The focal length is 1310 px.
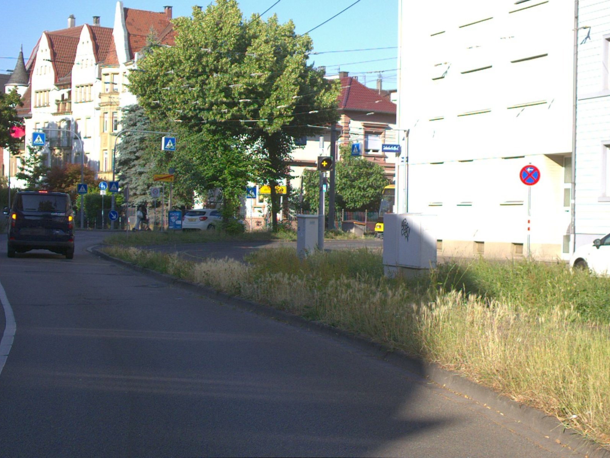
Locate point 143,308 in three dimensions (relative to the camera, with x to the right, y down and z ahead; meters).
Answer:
(-2.48, 1.21, 19.94)

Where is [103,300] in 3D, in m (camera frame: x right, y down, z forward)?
(-3.33, 1.17, 21.50)

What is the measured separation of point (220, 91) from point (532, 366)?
55.3 meters

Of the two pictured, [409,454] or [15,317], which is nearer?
[409,454]

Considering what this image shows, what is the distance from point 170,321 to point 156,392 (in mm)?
6804

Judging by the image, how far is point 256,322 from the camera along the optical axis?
17.6 meters

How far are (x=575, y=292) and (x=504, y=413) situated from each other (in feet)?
33.5

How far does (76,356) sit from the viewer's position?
13642 mm

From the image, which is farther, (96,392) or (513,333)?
(513,333)

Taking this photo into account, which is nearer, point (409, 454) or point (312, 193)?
point (409, 454)

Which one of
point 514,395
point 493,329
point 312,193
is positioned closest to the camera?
point 514,395

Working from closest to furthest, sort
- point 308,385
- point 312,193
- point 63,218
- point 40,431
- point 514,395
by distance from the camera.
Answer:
point 40,431
point 514,395
point 308,385
point 63,218
point 312,193

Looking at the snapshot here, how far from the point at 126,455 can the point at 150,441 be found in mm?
554

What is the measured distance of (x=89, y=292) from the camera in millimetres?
23882

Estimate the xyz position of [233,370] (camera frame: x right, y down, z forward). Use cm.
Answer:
(-68, 133, 1240)

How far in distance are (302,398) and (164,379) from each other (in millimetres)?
1740

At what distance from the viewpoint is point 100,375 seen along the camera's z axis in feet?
39.4

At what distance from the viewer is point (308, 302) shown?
17699mm

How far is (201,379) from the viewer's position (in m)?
11.7

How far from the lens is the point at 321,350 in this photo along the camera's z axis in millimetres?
13924

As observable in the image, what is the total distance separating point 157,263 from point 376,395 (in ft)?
72.1

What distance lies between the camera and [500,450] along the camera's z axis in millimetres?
8231

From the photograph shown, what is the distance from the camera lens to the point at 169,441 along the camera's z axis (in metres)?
8.60
